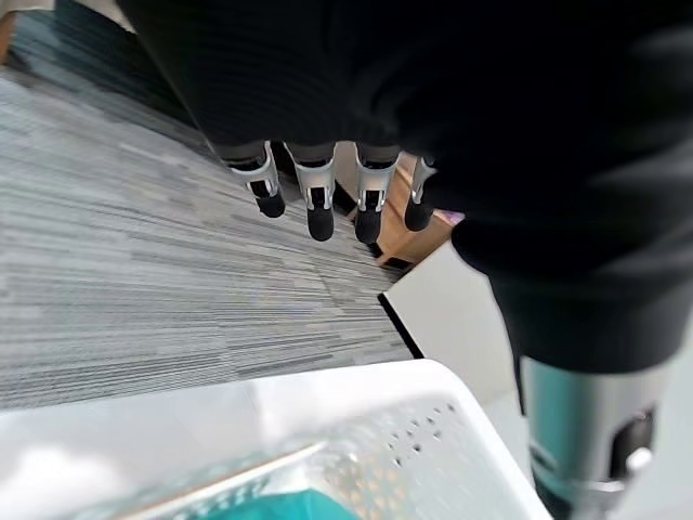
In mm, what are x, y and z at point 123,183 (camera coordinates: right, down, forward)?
(-627, -264, 934)

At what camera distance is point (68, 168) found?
0.85 metres

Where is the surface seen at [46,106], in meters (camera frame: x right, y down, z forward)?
(-0.817, -0.462, 0.899)

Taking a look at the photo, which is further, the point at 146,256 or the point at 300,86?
the point at 146,256

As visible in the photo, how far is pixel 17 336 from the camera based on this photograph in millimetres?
594

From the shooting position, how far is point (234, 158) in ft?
0.40

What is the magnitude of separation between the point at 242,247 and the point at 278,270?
5.58 inches

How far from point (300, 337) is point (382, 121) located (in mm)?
1026

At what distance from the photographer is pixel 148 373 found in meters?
0.70

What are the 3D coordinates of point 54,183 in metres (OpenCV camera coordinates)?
(-0.705, -0.228, 0.804)

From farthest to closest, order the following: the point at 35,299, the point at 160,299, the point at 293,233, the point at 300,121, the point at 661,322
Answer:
the point at 293,233 > the point at 160,299 > the point at 35,299 > the point at 300,121 > the point at 661,322

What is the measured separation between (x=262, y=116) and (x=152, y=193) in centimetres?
107.6

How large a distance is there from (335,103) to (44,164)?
1.07 meters

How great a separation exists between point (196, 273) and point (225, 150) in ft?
2.97

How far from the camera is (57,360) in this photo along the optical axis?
0.62 metres

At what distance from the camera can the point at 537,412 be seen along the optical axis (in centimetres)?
8.7

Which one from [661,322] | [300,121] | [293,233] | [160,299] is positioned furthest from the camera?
[293,233]

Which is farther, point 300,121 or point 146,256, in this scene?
point 146,256

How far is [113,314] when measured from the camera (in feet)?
2.37

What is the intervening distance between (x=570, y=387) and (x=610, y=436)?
1.6 centimetres

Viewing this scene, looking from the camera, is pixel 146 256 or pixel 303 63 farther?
pixel 146 256

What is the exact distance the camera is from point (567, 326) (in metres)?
0.07

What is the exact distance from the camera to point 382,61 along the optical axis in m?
0.06
